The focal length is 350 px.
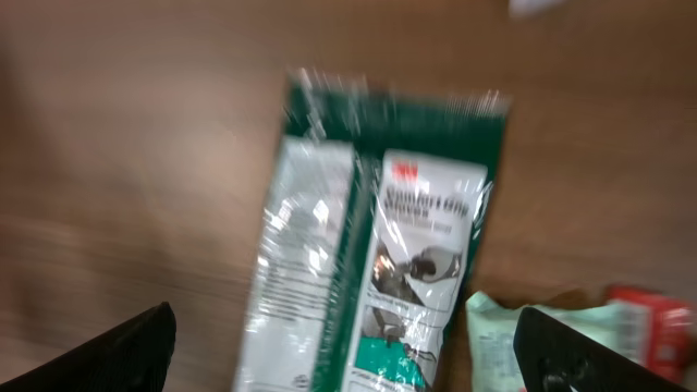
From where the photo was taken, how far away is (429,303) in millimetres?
204

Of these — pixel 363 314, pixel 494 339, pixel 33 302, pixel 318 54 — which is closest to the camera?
pixel 494 339

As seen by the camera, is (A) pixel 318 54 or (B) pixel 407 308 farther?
(A) pixel 318 54

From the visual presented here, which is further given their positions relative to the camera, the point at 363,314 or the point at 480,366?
the point at 363,314

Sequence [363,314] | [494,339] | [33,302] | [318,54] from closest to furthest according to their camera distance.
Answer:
[494,339]
[363,314]
[318,54]
[33,302]

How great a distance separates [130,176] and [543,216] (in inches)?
11.84

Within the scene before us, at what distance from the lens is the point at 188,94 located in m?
0.274

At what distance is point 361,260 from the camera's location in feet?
0.733

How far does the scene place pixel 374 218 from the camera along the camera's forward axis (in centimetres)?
22.4

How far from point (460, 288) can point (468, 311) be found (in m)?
0.015

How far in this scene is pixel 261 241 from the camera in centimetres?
25.0

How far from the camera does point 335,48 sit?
0.252m

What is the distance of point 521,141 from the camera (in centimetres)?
22.1

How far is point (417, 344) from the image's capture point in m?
0.203

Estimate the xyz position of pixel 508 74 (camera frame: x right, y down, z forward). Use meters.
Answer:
(0.105, -0.078, 0.227)

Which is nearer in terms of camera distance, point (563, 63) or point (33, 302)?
point (563, 63)

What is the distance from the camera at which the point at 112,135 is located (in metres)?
0.286

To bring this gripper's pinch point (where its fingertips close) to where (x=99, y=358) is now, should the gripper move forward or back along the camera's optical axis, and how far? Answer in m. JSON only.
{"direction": "back", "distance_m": 0.028}

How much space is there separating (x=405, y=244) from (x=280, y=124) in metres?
0.123

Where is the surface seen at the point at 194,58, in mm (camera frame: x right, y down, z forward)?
(-118, -108, 276)

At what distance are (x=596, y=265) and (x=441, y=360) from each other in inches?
4.24

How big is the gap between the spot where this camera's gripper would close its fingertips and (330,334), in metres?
0.139

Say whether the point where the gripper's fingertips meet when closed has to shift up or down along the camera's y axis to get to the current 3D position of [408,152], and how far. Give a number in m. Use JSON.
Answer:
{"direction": "up", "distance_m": 0.062}

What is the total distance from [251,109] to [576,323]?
0.247m

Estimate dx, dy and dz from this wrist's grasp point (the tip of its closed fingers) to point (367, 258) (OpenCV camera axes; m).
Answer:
(0.014, 0.005, 0.128)

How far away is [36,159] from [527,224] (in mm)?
390

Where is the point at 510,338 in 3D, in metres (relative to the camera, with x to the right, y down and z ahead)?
(0.089, 0.077, 0.188)
